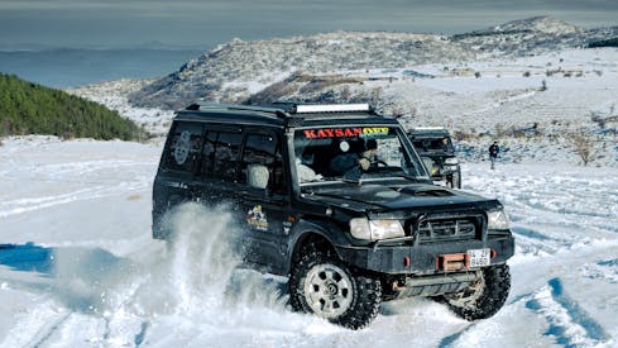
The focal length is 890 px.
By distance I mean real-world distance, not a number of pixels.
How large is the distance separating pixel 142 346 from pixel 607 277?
5.58m

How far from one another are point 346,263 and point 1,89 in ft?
207

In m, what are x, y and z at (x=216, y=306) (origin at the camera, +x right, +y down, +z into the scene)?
(-0.91, 1.30, 8.69)

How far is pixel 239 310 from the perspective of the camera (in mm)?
8491

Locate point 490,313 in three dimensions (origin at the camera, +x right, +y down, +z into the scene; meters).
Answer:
(1.72, 1.31, 8.35)

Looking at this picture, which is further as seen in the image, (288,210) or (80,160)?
(80,160)

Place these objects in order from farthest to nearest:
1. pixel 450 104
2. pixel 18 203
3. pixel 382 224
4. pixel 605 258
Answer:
pixel 450 104 → pixel 18 203 → pixel 605 258 → pixel 382 224

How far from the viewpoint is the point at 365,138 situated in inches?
362

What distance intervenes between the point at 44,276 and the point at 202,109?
276 cm

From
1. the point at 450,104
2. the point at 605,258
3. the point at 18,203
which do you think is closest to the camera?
the point at 605,258

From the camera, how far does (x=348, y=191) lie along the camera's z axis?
8.48 m

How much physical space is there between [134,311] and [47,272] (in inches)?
109

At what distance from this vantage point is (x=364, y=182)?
886 cm

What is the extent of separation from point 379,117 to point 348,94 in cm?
7005

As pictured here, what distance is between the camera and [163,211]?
34.3 feet

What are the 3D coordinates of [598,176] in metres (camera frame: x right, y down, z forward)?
(7.89, 0.07, 24.28)

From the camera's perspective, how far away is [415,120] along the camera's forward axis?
60.9 m

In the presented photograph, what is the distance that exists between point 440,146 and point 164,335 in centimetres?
1343

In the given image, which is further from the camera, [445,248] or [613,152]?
[613,152]

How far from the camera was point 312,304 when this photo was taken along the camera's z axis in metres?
8.04

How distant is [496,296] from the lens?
827 cm

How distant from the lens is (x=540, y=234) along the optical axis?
13819mm
